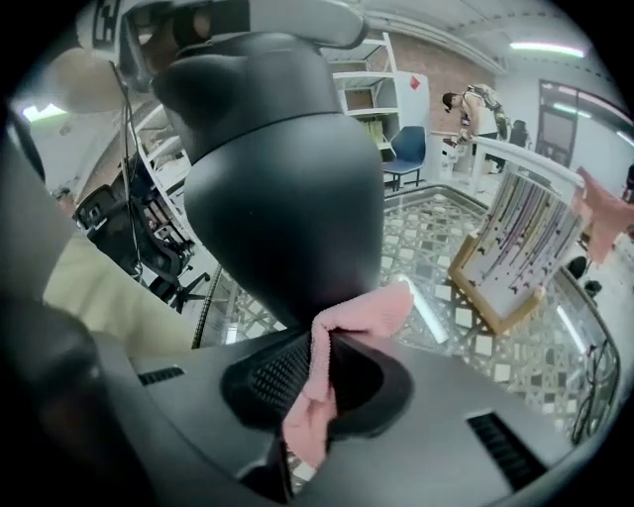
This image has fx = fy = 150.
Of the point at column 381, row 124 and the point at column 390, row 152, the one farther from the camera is the point at column 390, row 152.
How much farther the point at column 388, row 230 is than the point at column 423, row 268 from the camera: 3.2 inches.
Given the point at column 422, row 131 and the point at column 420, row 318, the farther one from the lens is the point at column 422, row 131.
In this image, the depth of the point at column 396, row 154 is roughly 55.8 inches.
